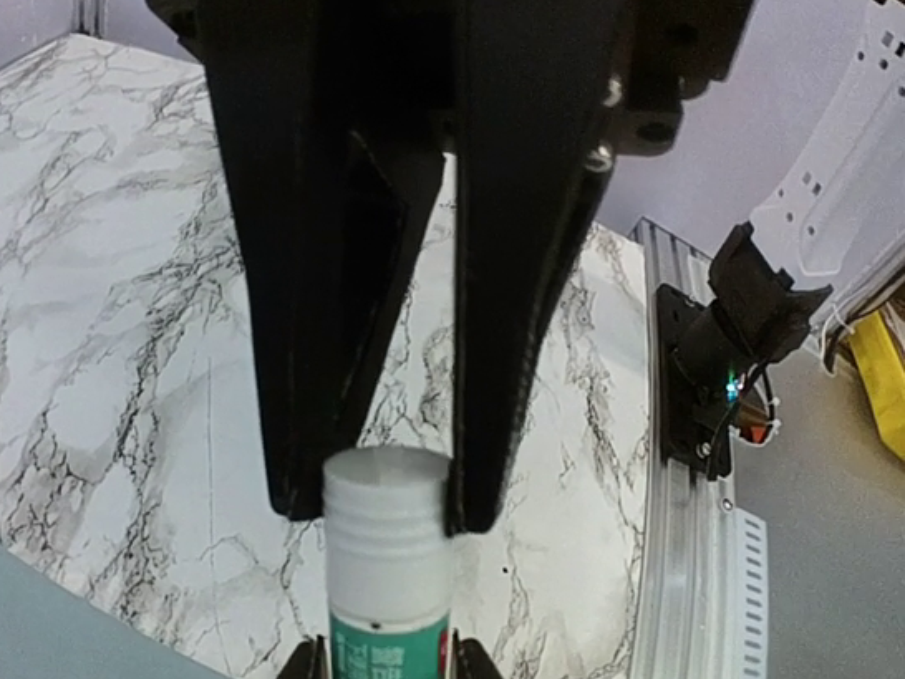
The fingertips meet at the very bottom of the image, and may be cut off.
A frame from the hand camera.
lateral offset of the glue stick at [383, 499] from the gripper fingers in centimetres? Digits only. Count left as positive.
0.1

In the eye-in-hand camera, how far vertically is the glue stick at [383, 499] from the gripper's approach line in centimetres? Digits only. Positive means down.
-4.3

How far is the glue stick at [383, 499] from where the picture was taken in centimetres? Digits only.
7.1

